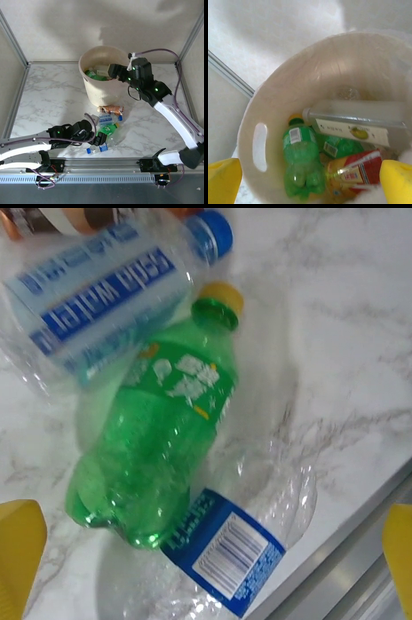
Is the green bottle @ x=153, y=441 on the gripper's line, within 0.021 metres?
Answer: no
Determine the left-right offset of the copper-brown bottle @ x=33, y=214 from the fingertips.
Answer: Close to 0.106 metres left.
With 0.3 metres more along my pointing direction, would I still be short of the copper-brown bottle @ x=33, y=214?
Answer: no
Given the gripper's current pointing direction, how far ahead of the fingertips is the green bottle @ x=153, y=441?
Answer: 0.071 metres ahead.
Would you say the end effector should go up or down, in its camera view, to point directly at the copper-brown bottle @ x=33, y=214?
Answer: Up in the wrist-cam view.
